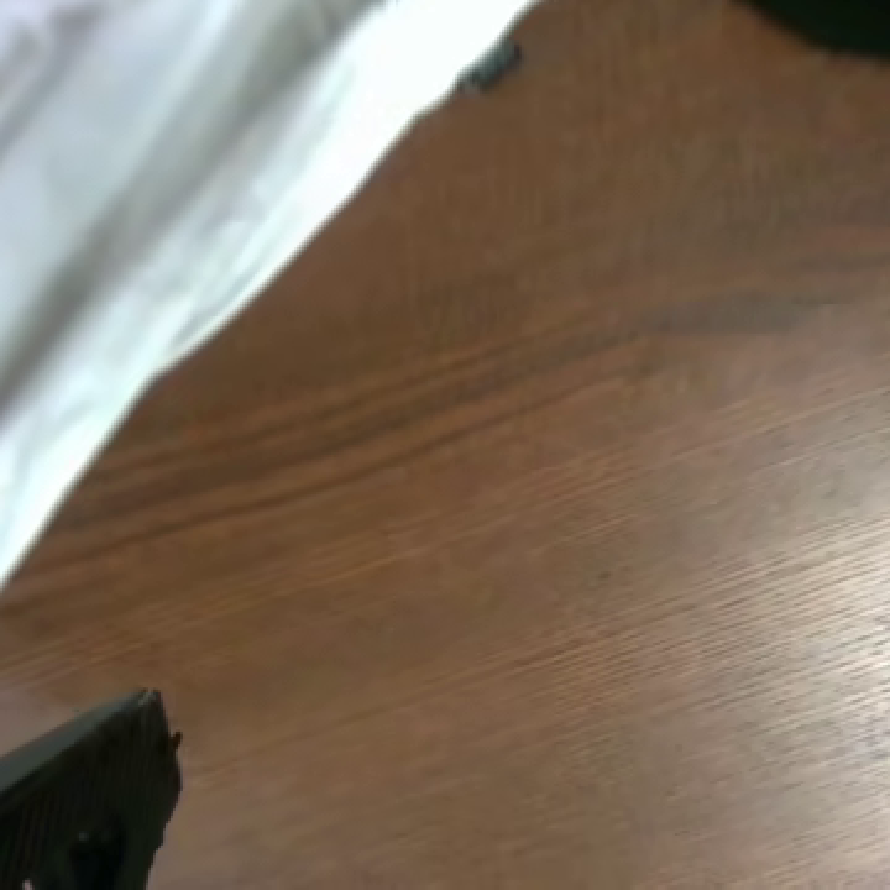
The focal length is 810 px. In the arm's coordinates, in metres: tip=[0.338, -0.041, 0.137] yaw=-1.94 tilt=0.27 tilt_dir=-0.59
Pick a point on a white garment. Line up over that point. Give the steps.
White garment: pixel (63, 164)
Spot straight below the gripper: (518, 480)
Gap right in the image ≈ -0.123 m
Gap up in the image ≈ 0.088 m
Image right, in the arm's axes = (cos(yaw), sin(yaw)) = (cos(-1.94), sin(-1.94)) = (-0.361, -0.933)
Image up, in the arm's axes = (-sin(yaw), cos(yaw)) = (0.933, -0.361)
Move = gap right · image right + gap up · image up = -0.123 · (-0.361, -0.933) + 0.088 · (0.933, -0.361) = (0.127, 0.083) m
Goal = tip + move = (0.338, -0.041) + (0.127, 0.083) = (0.465, 0.042) m
Length of the move = √(0.127² + 0.083²) = 0.152 m
Lined up already (within 0.02 m)? 0.152 ≥ 0.02, so no
